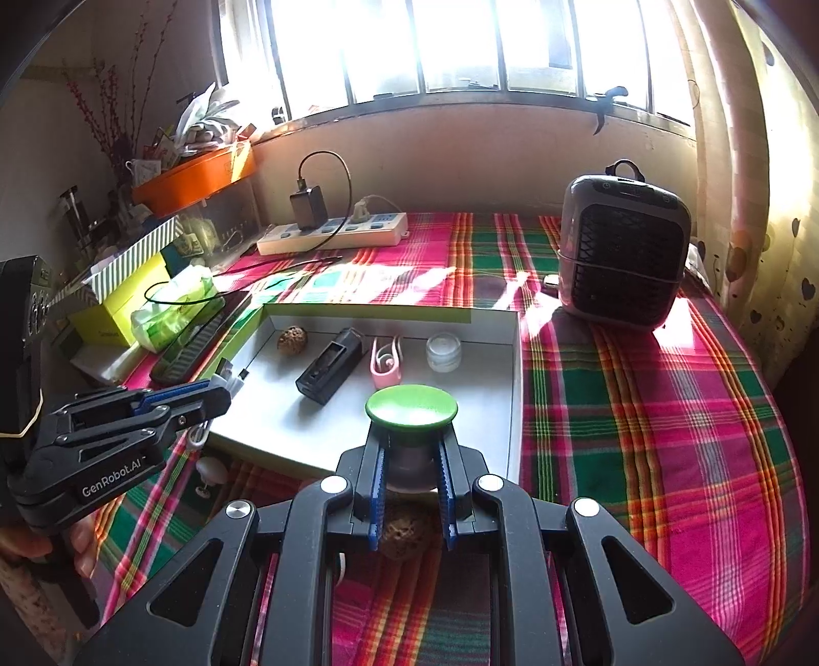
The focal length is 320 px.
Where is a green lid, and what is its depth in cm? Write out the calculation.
Location: (405, 406)
Edges: (365, 407), (457, 407)
Size in the image = 457 - 365 = 92 px
Physical size: about 3.2 cm
Distance = focal length * physical size / size in the image = 320 * 3.2 / 92 = 11.1 cm
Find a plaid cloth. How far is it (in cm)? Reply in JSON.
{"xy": [666, 426], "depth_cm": 16.8}
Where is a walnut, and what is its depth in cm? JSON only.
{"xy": [291, 343], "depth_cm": 26.3}
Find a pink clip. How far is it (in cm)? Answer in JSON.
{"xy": [385, 361], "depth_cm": 24.1}
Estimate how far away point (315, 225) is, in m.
0.467
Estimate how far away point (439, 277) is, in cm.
34.8
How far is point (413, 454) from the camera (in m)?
0.100
